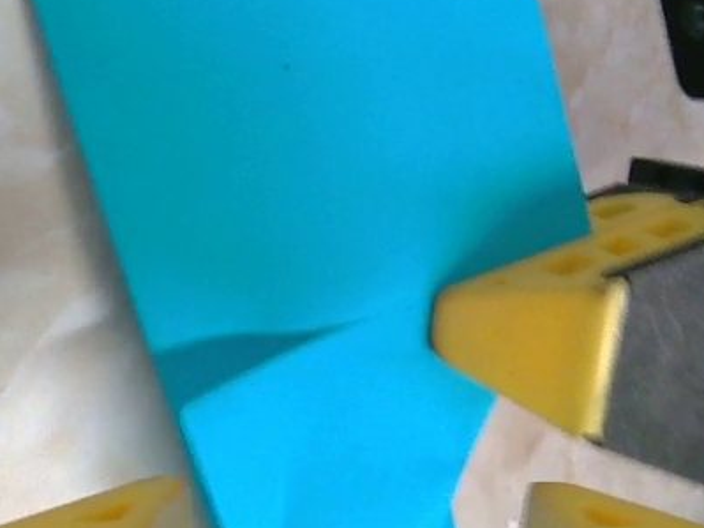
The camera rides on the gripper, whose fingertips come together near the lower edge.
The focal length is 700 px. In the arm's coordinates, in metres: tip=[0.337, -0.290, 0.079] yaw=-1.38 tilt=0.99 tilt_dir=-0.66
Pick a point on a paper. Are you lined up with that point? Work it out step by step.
Paper: pixel (295, 25)
Going straight down, the gripper lands at: (102, 461)
Gap right in the image ≈ 0.017 m
Gap up in the image ≈ 0.086 m
Image right, in the arm's axes = (cos(yaw), sin(yaw)) = (cos(-1.38), sin(-1.38)) = (0.190, -0.982)
Image up, in the arm's axes = (-sin(yaw), cos(yaw)) = (0.982, 0.190)
Move = gap right × image right + gap up × image up = 0.017 × (0.190, -0.982) + 0.086 × (0.982, 0.190) = (0.088, 0.000) m
Target = tip + move = (0.337, -0.290) + (0.088, 0.000) = (0.425, -0.290) m
Distance to move = √(0.088² + 0.000²) = 0.088 m
Lined up (within 0.02 m)? 0.088 ≥ 0.02, so no
